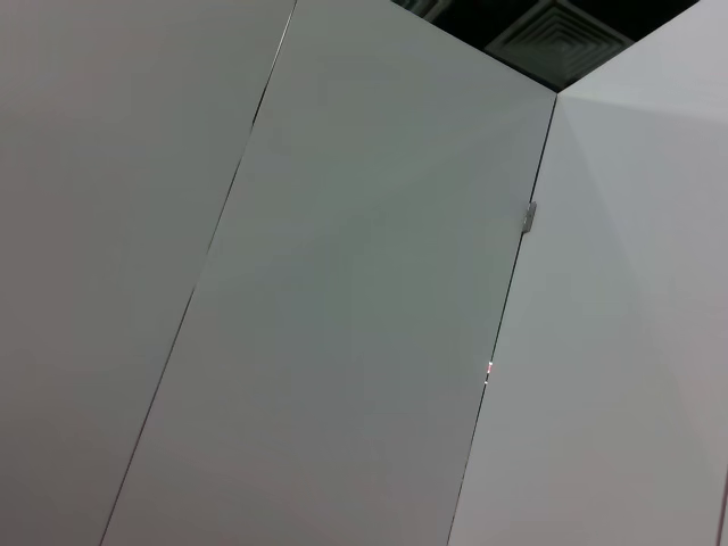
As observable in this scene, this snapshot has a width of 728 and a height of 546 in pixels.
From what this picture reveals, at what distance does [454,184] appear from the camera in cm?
92.7

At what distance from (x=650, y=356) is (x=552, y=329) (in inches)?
6.28

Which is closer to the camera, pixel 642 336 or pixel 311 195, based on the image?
pixel 642 336

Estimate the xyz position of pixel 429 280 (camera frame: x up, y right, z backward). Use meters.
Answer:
(-0.007, 0.075, -0.892)

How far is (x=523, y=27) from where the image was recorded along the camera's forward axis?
317.3cm

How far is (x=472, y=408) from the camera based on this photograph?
89.0cm

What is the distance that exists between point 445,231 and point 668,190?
0.28 m

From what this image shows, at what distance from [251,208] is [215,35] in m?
0.21

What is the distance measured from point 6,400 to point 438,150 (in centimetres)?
58.5

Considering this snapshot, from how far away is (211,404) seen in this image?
0.76 meters

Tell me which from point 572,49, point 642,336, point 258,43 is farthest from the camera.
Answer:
point 572,49

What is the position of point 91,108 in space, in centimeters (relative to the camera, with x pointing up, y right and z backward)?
(17.9, -30.2, -75.0)

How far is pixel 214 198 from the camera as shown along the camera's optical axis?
79.3 centimetres

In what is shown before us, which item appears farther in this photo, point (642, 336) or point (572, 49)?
point (572, 49)

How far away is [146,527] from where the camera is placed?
71.2 cm

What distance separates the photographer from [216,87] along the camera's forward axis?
2.653ft

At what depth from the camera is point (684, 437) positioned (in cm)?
60.9

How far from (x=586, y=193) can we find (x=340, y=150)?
0.32 m

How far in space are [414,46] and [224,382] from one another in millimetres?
506

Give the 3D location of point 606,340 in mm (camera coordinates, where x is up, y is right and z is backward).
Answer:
(-71, 251, -741)

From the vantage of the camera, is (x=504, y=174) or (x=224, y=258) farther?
(x=504, y=174)

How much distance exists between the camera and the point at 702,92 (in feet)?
2.49

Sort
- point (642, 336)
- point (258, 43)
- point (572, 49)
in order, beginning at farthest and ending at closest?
point (572, 49) → point (258, 43) → point (642, 336)
